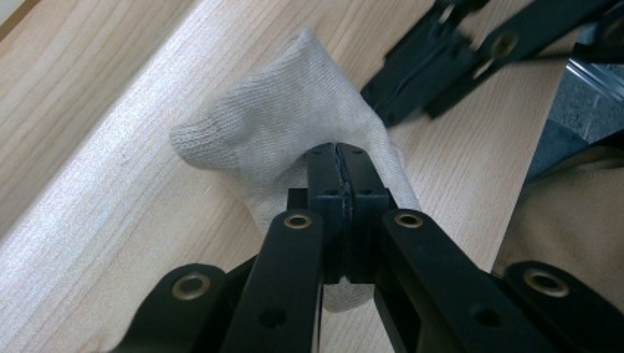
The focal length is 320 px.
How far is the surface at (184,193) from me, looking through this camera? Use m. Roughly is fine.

Around 0.12 metres.

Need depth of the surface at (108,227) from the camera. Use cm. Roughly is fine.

Approximately 11 centimetres.

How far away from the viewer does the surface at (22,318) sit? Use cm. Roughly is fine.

10 centimetres from the camera.

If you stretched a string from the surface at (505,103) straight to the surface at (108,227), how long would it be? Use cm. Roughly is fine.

18 centimetres or so.

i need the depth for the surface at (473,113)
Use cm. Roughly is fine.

15 centimetres, roughly.

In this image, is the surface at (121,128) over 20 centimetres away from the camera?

no

